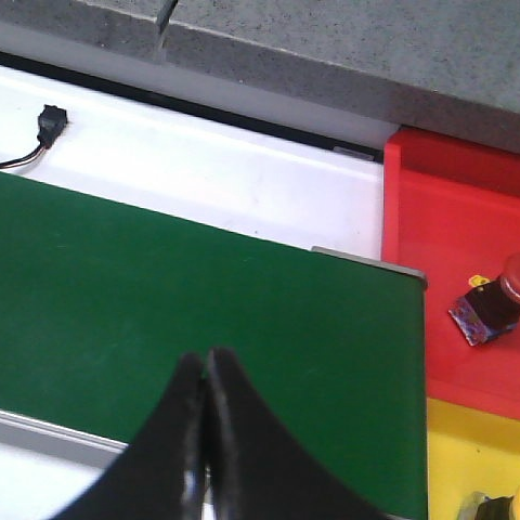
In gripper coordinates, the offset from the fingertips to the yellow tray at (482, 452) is 183 millimetres to the right, 183 millimetres down and 191 millimetres forward.
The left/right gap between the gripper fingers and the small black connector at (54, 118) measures 135 millimetres to the left.
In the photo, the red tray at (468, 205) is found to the right of the gripper.
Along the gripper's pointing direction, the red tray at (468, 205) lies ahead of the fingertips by 374 millimetres.
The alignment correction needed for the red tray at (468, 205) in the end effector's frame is 236 millimetres to the right and 64 millimetres down.
